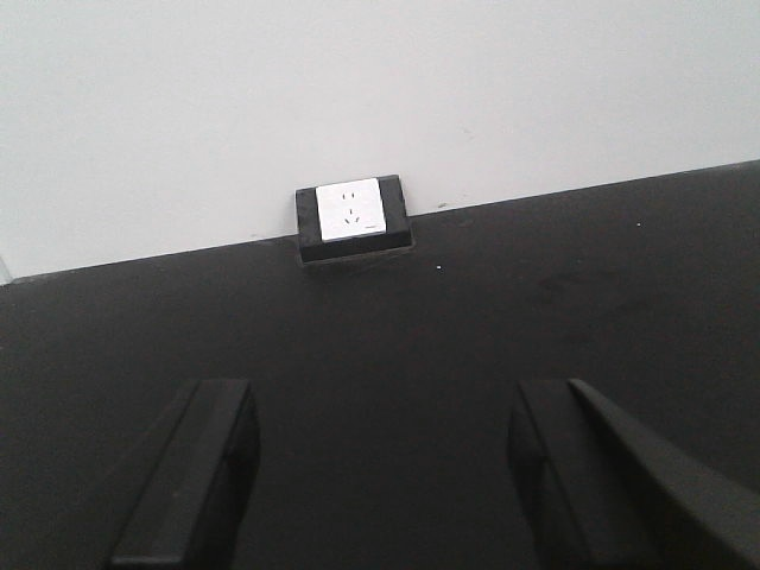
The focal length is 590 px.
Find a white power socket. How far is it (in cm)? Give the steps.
Pixel: (349, 207)
Edges: (319, 214), (381, 204)
Apparent span = √((381 − 319)² + (214 − 204)²) = 63 px
Actual span ≈ 8.3 cm
Depth = focal length × actual span / apparent span = 590 × 8.3 / 63 = 77.7 cm
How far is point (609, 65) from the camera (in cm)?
76.2
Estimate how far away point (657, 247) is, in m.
0.69
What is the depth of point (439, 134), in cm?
78.8
